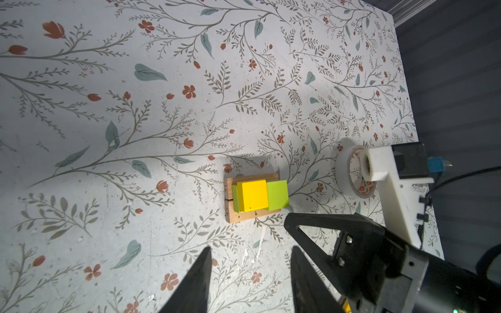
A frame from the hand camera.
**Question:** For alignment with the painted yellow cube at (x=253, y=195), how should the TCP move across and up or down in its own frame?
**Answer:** right 0.5 centimeters, down 3.3 centimeters

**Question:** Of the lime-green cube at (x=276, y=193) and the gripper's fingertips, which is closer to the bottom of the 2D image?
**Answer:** the gripper's fingertips

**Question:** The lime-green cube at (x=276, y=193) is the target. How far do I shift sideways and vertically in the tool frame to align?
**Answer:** right 3.3 centimeters, down 4.0 centimeters

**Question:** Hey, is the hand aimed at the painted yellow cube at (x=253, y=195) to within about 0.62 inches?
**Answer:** no

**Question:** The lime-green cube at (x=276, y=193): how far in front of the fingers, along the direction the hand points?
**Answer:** 10.4 centimeters

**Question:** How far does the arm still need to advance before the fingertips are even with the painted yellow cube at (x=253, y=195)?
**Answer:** 9.3 centimeters

